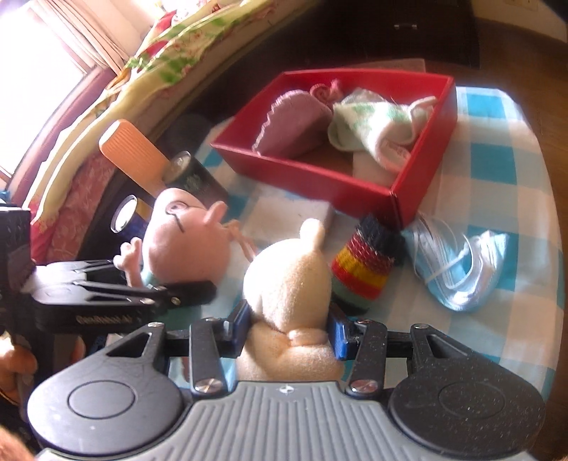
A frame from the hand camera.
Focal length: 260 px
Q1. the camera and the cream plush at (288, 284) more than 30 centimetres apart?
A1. Nope.

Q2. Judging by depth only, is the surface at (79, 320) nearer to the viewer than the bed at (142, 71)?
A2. Yep.

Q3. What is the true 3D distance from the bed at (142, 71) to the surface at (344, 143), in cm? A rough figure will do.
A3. About 52 centimetres.

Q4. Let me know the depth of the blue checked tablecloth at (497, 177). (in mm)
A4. About 197 millimetres.

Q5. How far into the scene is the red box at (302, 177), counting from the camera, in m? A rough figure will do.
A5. About 0.26 metres.

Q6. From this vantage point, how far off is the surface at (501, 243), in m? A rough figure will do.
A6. About 0.14 metres.

